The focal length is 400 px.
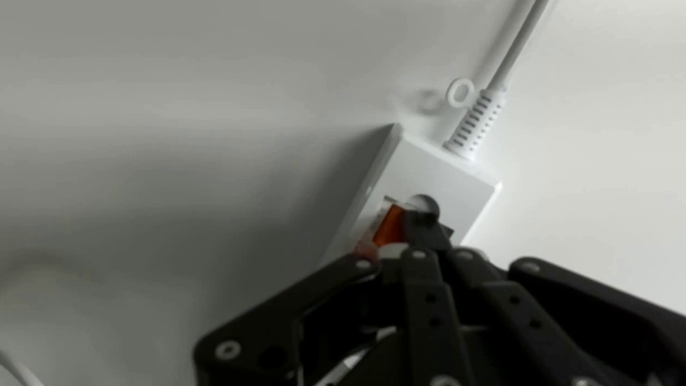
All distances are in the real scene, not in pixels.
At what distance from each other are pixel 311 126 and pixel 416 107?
5.1 cm

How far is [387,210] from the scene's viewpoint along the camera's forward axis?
17.1cm

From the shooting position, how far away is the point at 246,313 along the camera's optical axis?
9.8cm

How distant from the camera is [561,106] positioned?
0.184 meters

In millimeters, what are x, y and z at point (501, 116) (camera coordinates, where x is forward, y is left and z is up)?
(187, -74, 36)

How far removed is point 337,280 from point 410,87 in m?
0.111

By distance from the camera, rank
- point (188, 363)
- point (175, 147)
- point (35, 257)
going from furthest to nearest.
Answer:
point (35, 257) → point (175, 147) → point (188, 363)

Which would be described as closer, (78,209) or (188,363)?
(188,363)

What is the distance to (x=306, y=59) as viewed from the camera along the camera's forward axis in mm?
188

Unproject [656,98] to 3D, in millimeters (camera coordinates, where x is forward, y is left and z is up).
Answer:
(179, -141, 43)

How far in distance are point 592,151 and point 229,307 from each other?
0.206 meters

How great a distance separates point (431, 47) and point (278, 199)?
105mm

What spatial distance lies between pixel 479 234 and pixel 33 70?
0.776 feet

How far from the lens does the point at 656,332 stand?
0.305 feet

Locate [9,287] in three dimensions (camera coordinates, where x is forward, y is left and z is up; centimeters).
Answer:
(23.9, 19.7, -5.6)

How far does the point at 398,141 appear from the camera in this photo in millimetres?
161

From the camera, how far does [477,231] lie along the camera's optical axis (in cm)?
20.5

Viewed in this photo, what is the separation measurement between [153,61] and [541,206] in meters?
0.201

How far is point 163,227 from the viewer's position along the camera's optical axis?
22.1cm

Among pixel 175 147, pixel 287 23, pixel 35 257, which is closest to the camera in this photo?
pixel 287 23

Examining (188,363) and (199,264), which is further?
(199,264)

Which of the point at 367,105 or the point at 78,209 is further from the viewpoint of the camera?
the point at 78,209

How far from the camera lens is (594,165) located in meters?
0.190
